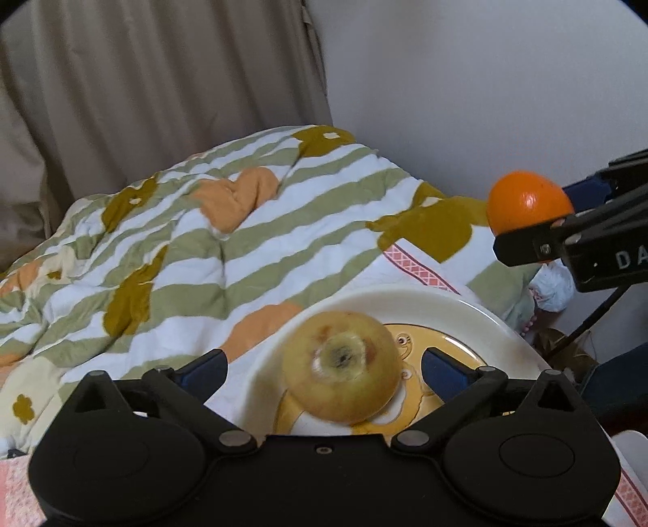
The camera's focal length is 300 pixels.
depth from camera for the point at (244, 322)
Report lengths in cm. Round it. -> The point at (244, 322) sits about 45cm away.
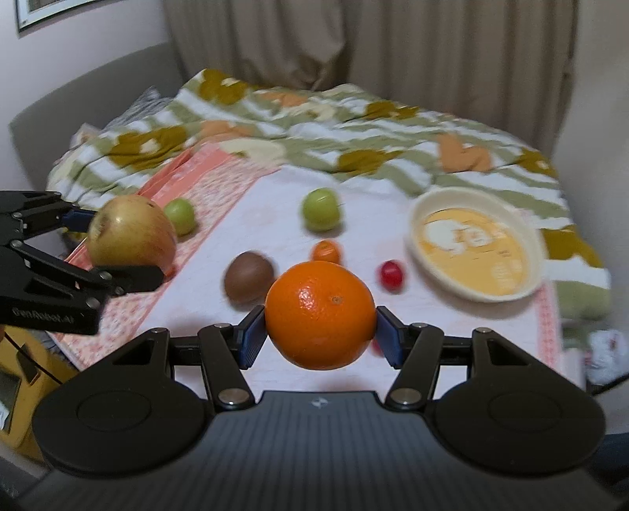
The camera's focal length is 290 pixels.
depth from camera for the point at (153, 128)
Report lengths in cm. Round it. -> The point at (153, 128) sits about 100cm away.
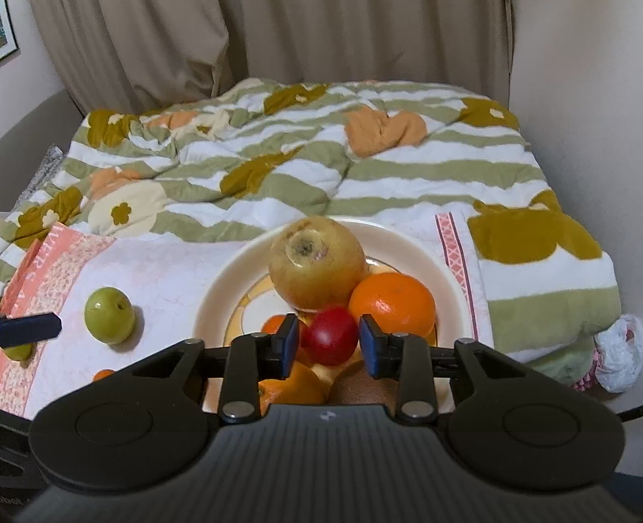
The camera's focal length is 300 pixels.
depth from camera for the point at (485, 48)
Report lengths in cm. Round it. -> The point at (485, 48) sits about 86cm away.
